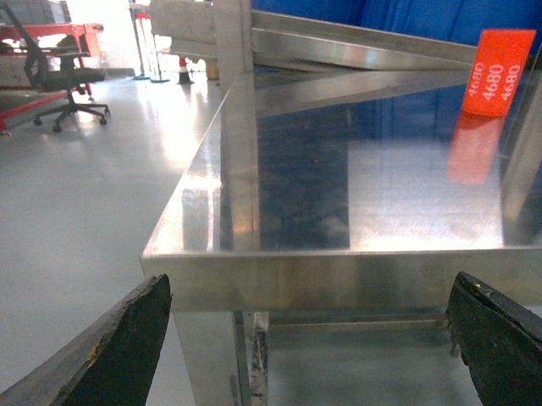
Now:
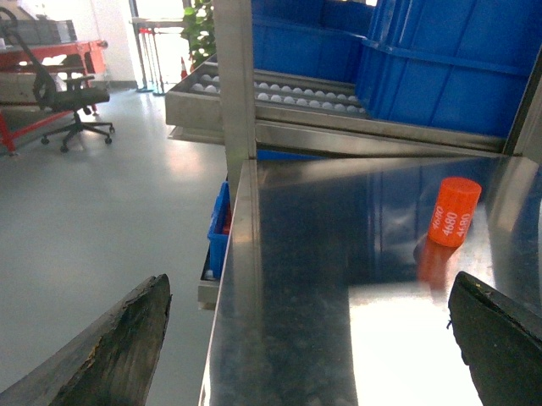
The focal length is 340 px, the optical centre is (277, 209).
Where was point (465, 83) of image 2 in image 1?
out of view
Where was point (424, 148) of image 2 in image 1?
[443, 61]
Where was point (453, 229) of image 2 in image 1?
[497, 90]
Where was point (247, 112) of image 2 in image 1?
[242, 12]
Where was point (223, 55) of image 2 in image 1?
out of view
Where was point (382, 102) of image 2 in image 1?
[394, 16]
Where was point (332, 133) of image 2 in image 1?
[339, 42]
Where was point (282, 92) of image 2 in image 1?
hidden
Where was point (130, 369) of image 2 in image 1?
on the gripper
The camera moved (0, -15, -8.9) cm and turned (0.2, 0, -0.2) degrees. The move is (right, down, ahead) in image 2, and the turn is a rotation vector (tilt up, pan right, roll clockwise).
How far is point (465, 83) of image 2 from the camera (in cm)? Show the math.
In image 1: out of view, so can't triangulate
Depth ≈ 75.0 cm
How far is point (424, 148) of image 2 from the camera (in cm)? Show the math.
In image 1: (443, 61)
Lens distortion: small
With the camera's turn undone = (443, 61) rotated by (-0.2, 0, 0.2) degrees = (443, 63)
Parallax in y = 63 - 148 = -85 px
Pixels from centre = 63 - 209 = -146 px
Depth = (focal length · move down - pixels from centre · move ahead) / parallax = (340 · (-15) - (-146) · (-8.9)) / (-85) = (-5100 - 1299.4) / (-85) = -6399.4 / (-85) = 75.3 cm
